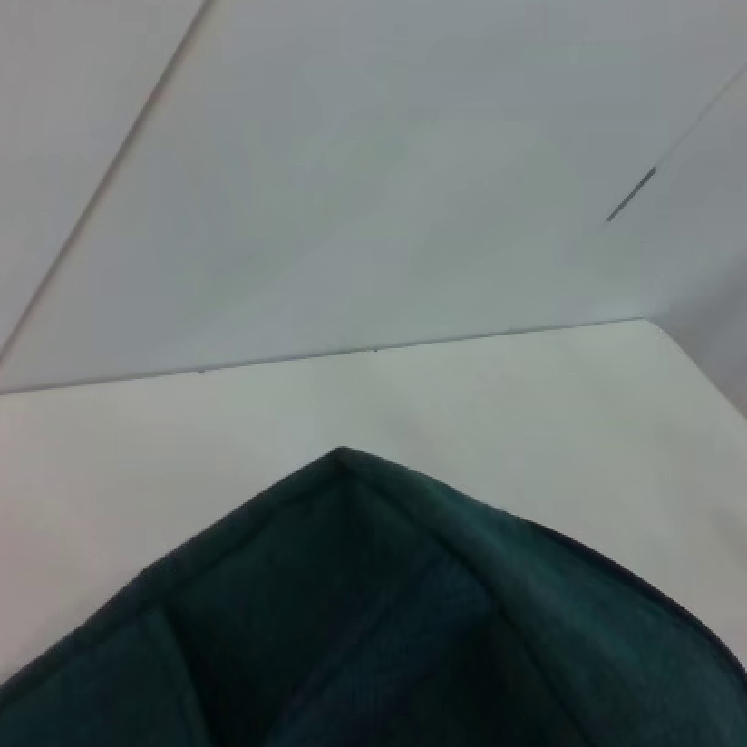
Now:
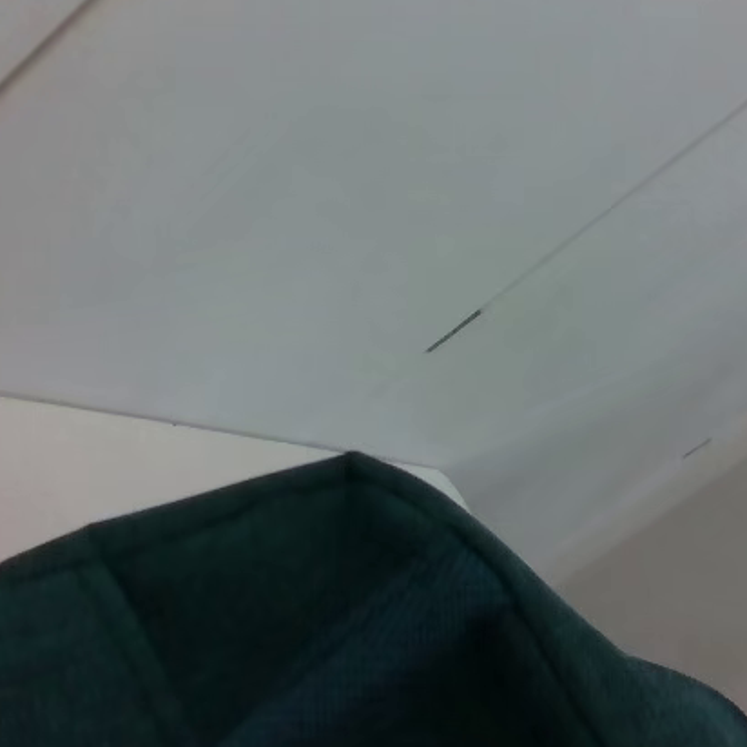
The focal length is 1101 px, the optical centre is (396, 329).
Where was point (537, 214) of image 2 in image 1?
[694, 65]
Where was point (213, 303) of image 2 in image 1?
[382, 241]
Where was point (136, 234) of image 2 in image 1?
[295, 206]
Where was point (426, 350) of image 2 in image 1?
[605, 220]
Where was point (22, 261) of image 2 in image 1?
[199, 258]
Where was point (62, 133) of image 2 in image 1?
[203, 144]
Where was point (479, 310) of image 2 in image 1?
[652, 169]
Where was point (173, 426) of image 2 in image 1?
[373, 351]
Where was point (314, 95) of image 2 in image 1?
[432, 33]
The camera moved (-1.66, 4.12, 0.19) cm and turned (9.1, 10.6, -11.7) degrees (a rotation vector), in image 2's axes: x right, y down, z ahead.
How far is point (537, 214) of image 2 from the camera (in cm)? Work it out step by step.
Same point in image 1: (694, 65)
Lens distortion: small
With the camera's turn undone = (694, 65) rotated by (-9.1, -10.6, 11.7) degrees = (508, 291)
Disparity in y = 291 − 214 = 77 px
Pixels from centre = 291 − 329 = -38 px
Depth = (focal length × move down − pixels from centre × move ahead) ÷ disparity = (1101 × 4.12 − (-38) × 0.19) ÷ 77 = (4536.12 − (-7.22)) ÷ 77 = 4543.34 ÷ 77 = 59.0 cm
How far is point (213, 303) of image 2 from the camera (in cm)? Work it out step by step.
Same point in image 1: (382, 241)
Lens distortion: small
With the camera's turn undone = (382, 241) rotated by (-9.1, -10.6, 11.7) degrees = (177, 393)
Disparity in y = 393 − 303 = 90 px
Pixels from centre = 393 − 329 = 64 px
Depth = (focal length × move down − pixels from centre × move ahead) ÷ disparity = (1101 × 4.12 − 64 × 0.19) ÷ 90 = (4536.12 − 12.16) ÷ 90 = 4523.96 ÷ 90 = 50.3 cm
